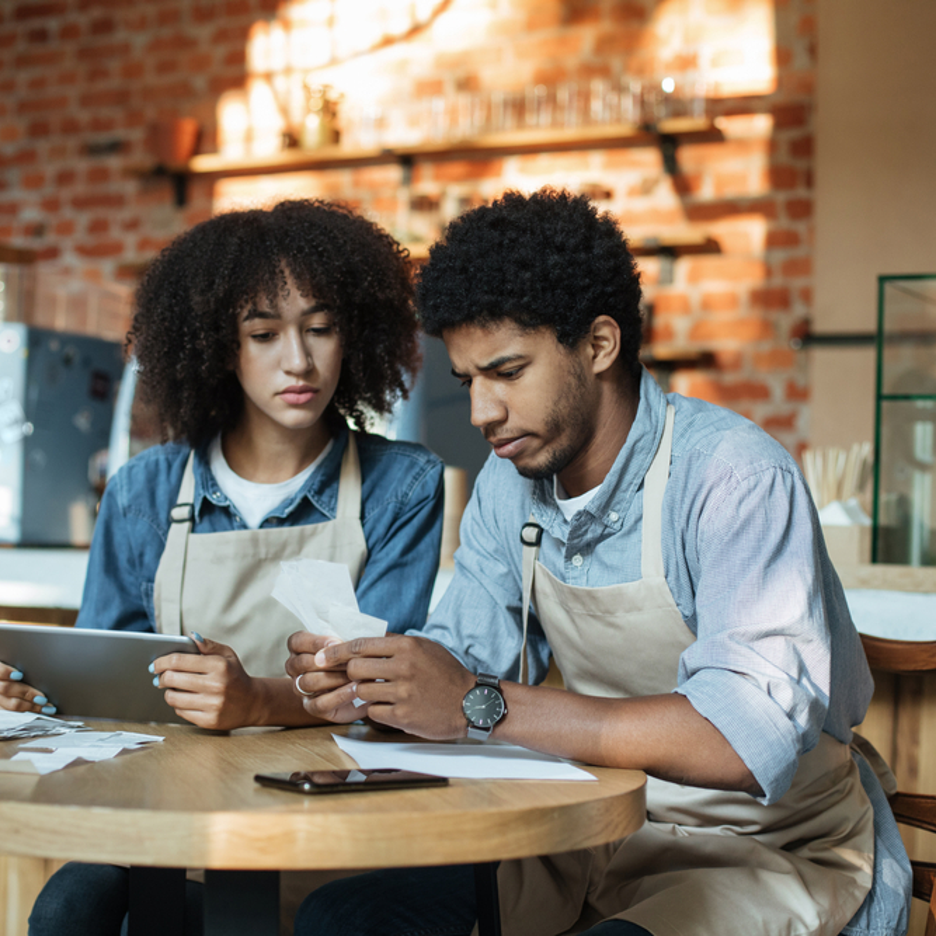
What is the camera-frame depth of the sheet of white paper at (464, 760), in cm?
110.8
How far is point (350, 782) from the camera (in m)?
0.971
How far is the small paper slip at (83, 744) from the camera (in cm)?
117.8
